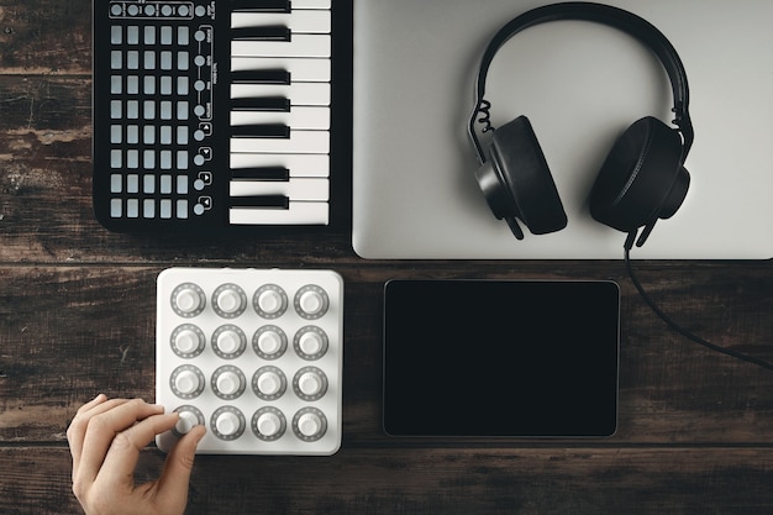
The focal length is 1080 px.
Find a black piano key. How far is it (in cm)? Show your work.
Position in the image: (261, 131)
Opposite edges: (231, 130), (289, 131)
Apparent span = √((289 − 231)² + (131 − 130)²) = 58 px
True span ≈ 4.9 cm
Depth = focal length × true span ÷ apparent span = 1080 × 4.9 ÷ 58 = 91.2 cm
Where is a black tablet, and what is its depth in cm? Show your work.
Position in the image: (500, 357)
Opposite edges: (384, 357), (616, 360)
Apparent span = √((616 − 384)² + (360 − 357)²) = 232 px
True span ≈ 20.5 cm
Depth = focal length × true span ÷ apparent span = 1080 × 20.5 ÷ 232 = 95.4 cm
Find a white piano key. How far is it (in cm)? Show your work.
Position in the image: (284, 188)
Opposite edges: (230, 188), (329, 189)
Apparent span = √((329 − 230)² + (189 − 188)²) = 99 px
True span ≈ 8.4 cm
Depth = focal length × true span ÷ apparent span = 1080 × 8.4 ÷ 99 = 91.6 cm
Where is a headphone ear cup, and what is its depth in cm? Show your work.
Position in the image: (521, 180)
Opposite edges: (501, 126), (540, 234)
Apparent span = √((540 − 501)² + (234 − 126)²) = 115 px
True span ≈ 9.2 cm
Depth = focal length × true span ÷ apparent span = 1080 × 9.2 ÷ 115 = 86.4 cm
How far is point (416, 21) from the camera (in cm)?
92.6
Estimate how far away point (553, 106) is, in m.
0.931
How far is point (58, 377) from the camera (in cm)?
96.9
